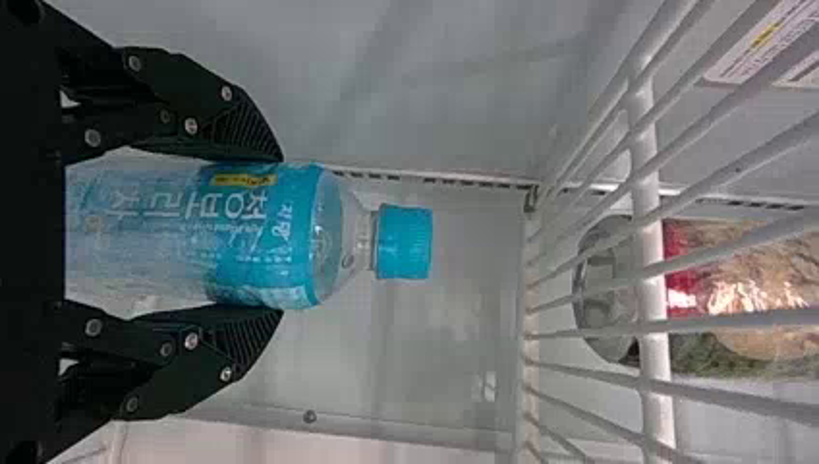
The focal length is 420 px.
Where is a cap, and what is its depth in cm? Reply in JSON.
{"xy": [408, 229], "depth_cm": 16.5}
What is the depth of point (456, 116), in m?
0.237
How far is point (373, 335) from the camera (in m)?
0.326
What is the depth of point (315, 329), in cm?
32.8
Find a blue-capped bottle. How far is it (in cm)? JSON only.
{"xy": [254, 234], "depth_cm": 15.2}
